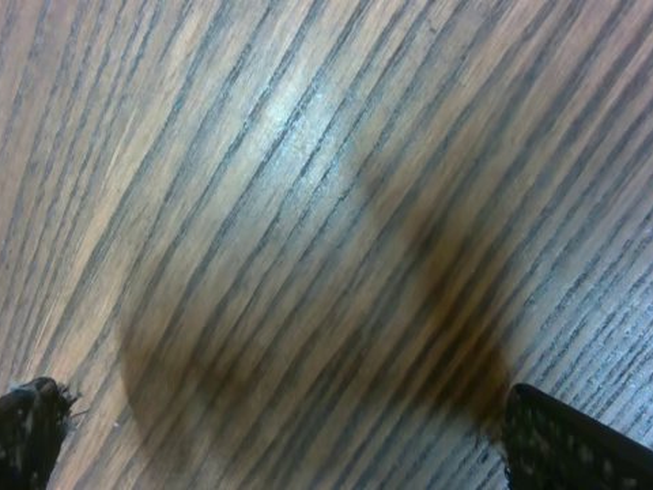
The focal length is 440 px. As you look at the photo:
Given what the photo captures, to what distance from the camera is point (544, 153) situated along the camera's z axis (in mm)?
95

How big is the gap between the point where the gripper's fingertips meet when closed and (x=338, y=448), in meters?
0.026

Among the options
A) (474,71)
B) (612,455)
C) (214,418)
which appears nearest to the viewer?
(612,455)

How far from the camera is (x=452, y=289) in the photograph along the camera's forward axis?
102 millimetres

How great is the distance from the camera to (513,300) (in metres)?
0.101

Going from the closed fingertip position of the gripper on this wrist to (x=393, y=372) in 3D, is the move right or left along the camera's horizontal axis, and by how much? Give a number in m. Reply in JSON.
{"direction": "right", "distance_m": 0.024}

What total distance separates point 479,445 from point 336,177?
7.1 cm

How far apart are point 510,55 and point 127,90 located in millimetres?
87

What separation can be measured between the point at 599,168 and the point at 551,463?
58 millimetres

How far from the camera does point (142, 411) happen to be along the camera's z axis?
11.8 cm

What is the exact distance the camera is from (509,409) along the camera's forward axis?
3.77 inches

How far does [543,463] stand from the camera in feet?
0.276

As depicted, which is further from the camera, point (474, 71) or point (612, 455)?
point (474, 71)

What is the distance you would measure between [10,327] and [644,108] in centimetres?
16.4

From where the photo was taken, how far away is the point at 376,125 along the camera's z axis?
0.099 metres

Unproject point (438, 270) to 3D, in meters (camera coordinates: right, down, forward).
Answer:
(0.025, 0.006, 0.102)

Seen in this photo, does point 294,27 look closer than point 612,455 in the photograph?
No

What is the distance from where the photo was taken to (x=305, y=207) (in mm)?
103

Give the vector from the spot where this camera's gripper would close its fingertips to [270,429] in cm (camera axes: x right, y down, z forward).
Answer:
(-0.7, 1.3, 1.9)

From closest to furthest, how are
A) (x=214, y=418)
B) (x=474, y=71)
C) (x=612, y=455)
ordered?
1. (x=612, y=455)
2. (x=474, y=71)
3. (x=214, y=418)

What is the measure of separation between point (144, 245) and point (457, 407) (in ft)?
0.283

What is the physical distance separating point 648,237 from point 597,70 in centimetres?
3.6

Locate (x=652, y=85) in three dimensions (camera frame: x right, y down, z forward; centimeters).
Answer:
(6.4, -3.1, 9.1)

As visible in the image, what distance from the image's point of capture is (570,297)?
0.099 m

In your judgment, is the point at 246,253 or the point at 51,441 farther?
the point at 246,253

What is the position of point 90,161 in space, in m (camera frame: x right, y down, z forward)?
(-0.061, -0.022, 0.108)

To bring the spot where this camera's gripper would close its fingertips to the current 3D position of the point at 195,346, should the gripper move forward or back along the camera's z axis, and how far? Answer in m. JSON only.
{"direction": "forward", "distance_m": 0.018}
